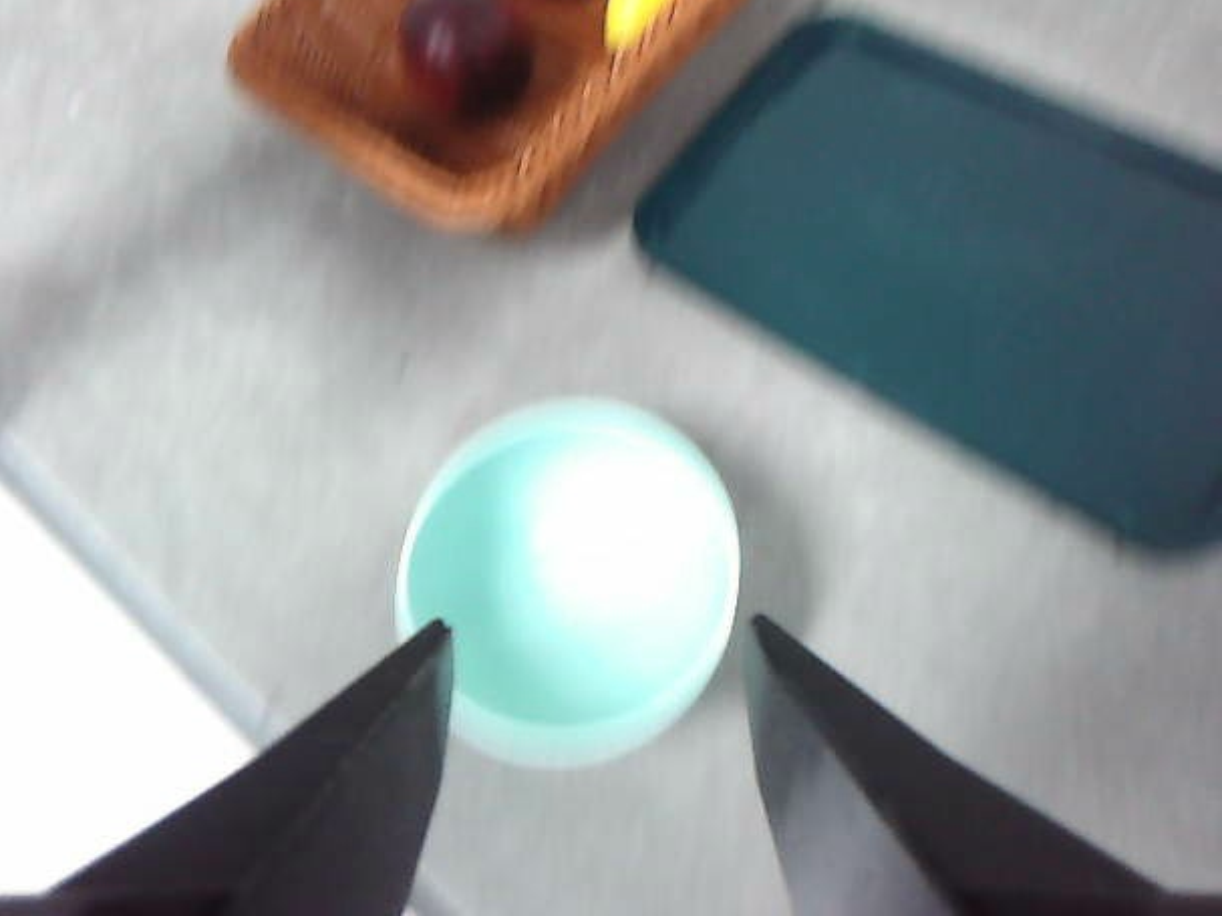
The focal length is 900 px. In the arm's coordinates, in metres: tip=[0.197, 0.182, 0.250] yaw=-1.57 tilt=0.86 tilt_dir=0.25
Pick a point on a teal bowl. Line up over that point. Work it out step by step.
Teal bowl: pixel (570, 544)
Spot straight below the gripper: (762, 792)
Gap right in the image ≈ -0.070 m
Gap up in the image ≈ 0.094 m
Image right, in the arm's axes = (cos(yaw), sin(yaw)) = (cos(-1.57), sin(-1.57)) = (0.001, -1.000)
Image up, in the arm's axes = (-sin(yaw), cos(yaw)) = (1.000, 0.001)
Move = gap right × image right + gap up × image up = -0.070 × (0.001, -1.000) + 0.094 × (1.000, 0.001) = (0.094, 0.070) m
Target = tip + move = (0.197, 0.182) + (0.094, 0.070) = (0.291, 0.252) m
Length of the move = √(0.094² + 0.070²) = 0.117 m
Lined up before the move (within 0.02 m)? 0.117 ≥ 0.02, so no
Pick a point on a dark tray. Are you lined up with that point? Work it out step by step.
Dark tray: pixel (1001, 260)
Spot straight below the gripper: (762, 792)
Gap right in the image ≈ 0.111 m
Gap up in the image ≈ 0.199 m
Image right, in the arm's axes = (cos(yaw), sin(yaw)) = (cos(-1.57), sin(-1.57)) = (0.001, -1.000)
Image up, in the arm's axes = (-sin(yaw), cos(yaw)) = (1.000, 0.001)
Move = gap right × image right + gap up × image up = 0.111 × (0.001, -1.000) + 0.199 × (1.000, 0.001) = (0.199, -0.111) m
Target = tip + move = (0.197, 0.182) + (0.199, -0.111) = (0.396, 0.071) m
Length of the move = √(0.199² + (-0.111)²) = 0.228 m
Lined up (within 0.02 m)? 0.228 ≥ 0.02, so no
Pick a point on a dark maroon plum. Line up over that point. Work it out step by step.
Dark maroon plum: pixel (468, 51)
Spot straight below the gripper: (762, 792)
Gap right in the image ≈ -0.103 m
Gap up in the image ≈ 0.308 m
Image right, in the arm's axes = (cos(yaw), sin(yaw)) = (cos(-1.57), sin(-1.57)) = (0.001, -1.000)
Image up, in the arm's axes = (-sin(yaw), cos(yaw)) = (1.000, 0.001)
Move = gap right × image right + gap up × image up = -0.103 × (0.001, -1.000) + 0.308 × (1.000, 0.001) = (0.308, 0.103) m
Target = tip + move = (0.197, 0.182) + (0.308, 0.103) = (0.505, 0.285) m
Length of the move = √(0.308² + 0.103²) = 0.325 m
Lined up before the move (within 0.02 m)? 0.325 ≥ 0.02, so no
